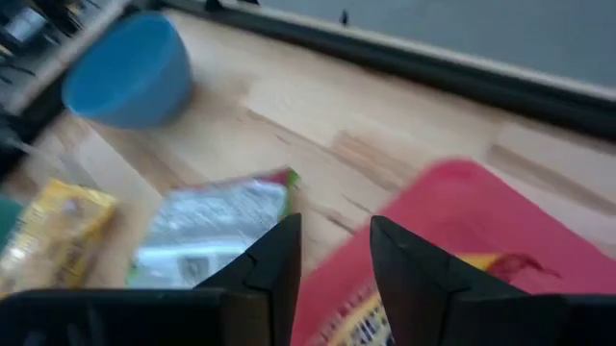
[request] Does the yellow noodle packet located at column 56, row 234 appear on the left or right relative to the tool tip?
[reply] Left
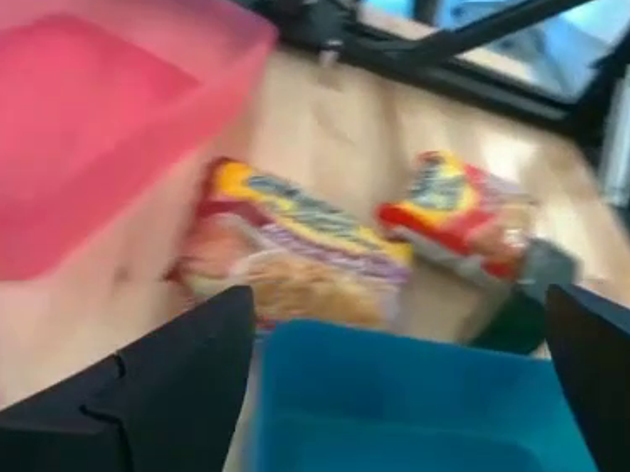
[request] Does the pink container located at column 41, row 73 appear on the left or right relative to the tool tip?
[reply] Left
